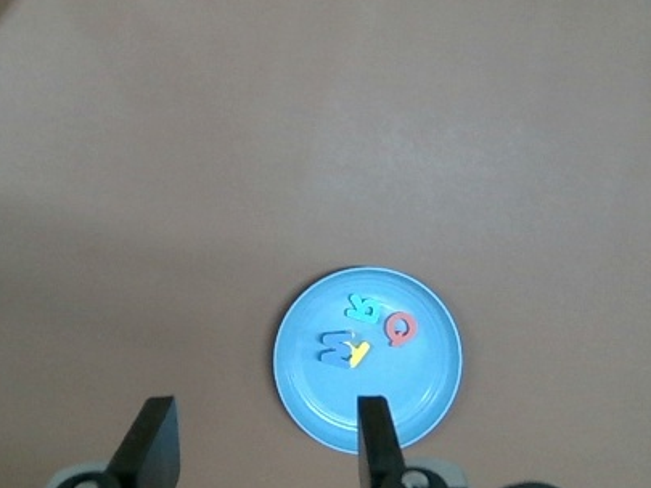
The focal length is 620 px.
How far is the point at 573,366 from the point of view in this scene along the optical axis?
2.281 feet

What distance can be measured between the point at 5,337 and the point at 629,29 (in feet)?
2.492

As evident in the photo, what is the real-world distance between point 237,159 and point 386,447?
1.839 ft

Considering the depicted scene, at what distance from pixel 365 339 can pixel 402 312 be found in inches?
1.94

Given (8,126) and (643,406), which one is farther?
(643,406)

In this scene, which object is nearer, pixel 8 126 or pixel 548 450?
pixel 8 126

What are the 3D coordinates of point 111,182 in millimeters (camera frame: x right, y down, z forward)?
(-232, -67, 663)

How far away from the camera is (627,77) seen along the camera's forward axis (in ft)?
2.213

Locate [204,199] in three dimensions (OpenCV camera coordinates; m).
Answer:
(-0.131, -0.048, 0.668)

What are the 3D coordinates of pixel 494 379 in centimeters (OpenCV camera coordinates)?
(18.3, 14.6, 69.3)

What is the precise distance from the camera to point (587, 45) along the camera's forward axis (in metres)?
0.670

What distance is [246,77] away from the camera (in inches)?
25.98

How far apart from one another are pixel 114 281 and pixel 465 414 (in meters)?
0.407

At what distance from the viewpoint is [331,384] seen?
0.680m

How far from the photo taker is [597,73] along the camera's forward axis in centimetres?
67.3

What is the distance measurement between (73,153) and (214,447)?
35.4 cm

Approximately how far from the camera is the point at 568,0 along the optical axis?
666 mm

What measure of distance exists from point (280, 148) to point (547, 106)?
294 mm

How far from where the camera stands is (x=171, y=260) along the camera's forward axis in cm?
67.1

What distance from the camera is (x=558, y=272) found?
27.06 inches
